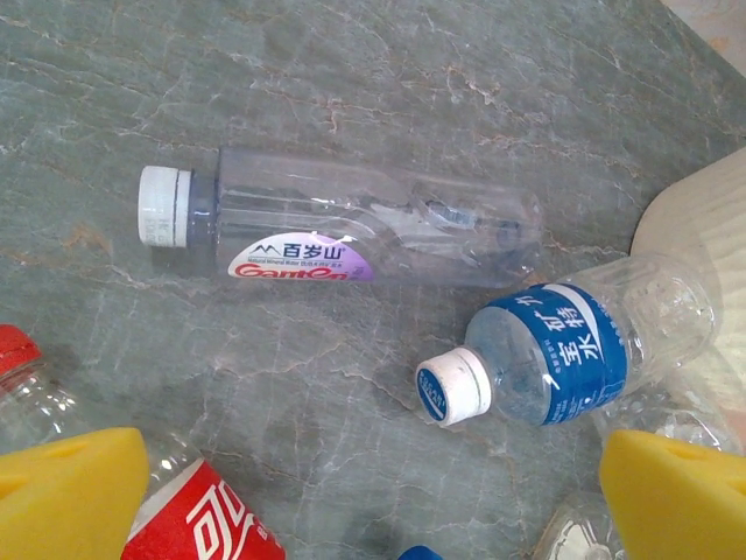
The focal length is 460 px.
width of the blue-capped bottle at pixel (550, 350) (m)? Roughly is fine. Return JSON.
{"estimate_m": 0.06}

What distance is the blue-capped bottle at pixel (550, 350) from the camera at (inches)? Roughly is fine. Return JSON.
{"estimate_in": 8}

